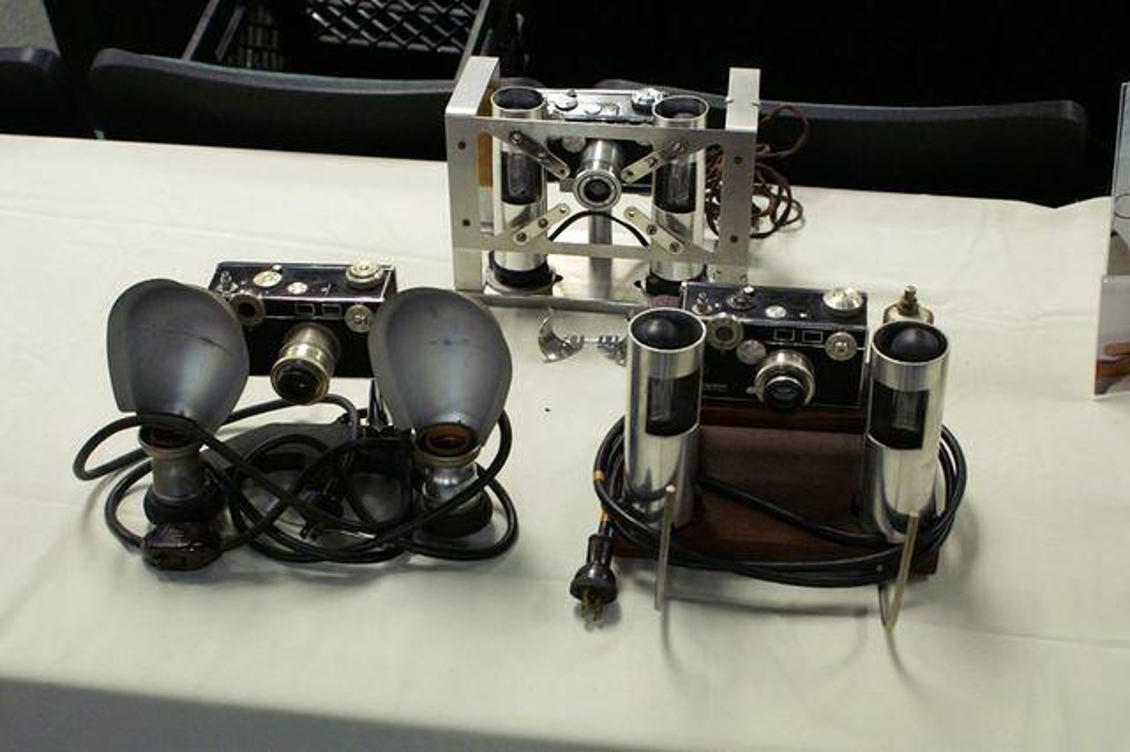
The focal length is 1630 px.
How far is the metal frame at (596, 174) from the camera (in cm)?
146.6
